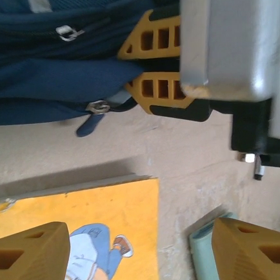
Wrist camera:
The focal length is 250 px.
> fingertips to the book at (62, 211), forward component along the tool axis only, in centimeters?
6.2 cm
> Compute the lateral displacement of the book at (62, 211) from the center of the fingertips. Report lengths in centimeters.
left 5.3 cm
